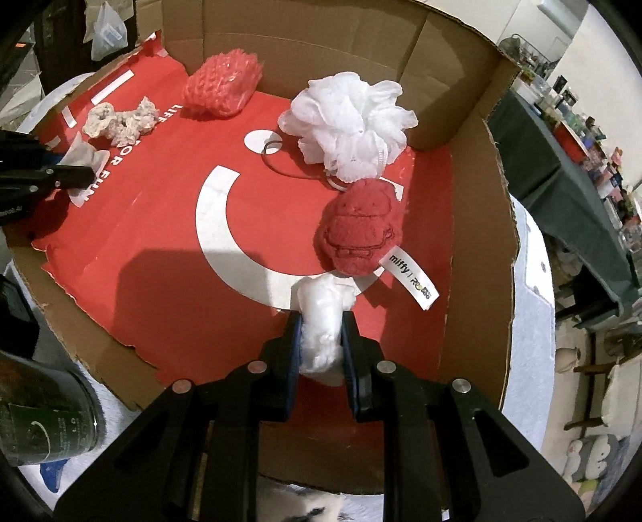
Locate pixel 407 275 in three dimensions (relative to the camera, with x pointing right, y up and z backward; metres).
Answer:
(0.042, -0.009, -0.113)

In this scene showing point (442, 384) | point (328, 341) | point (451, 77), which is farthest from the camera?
point (451, 77)

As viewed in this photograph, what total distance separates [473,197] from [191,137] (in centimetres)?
21.7

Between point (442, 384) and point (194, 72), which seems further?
point (194, 72)

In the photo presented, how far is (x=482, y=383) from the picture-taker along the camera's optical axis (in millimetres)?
69

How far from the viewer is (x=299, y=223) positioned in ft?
0.507

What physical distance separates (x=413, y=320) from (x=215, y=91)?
0.218 m

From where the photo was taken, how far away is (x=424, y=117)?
184 mm

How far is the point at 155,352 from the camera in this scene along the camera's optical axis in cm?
10.0

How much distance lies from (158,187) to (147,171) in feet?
0.081

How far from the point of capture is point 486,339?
7.9 cm

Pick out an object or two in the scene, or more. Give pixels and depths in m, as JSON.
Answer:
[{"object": "red plush", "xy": [361, 229], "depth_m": 0.125}, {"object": "white bath pouf", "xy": [349, 124], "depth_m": 0.142}, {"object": "red-lined cardboard box", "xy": [465, 224], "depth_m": 0.129}, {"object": "white wad", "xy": [323, 321], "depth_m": 0.106}]

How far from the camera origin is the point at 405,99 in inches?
6.97

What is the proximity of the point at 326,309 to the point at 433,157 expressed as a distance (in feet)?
0.595

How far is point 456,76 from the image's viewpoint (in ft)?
0.453

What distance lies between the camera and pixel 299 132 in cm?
15.6

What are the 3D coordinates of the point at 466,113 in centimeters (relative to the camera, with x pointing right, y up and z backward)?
(12.8, 12.5, -16.2)

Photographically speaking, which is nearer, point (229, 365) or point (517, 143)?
point (229, 365)
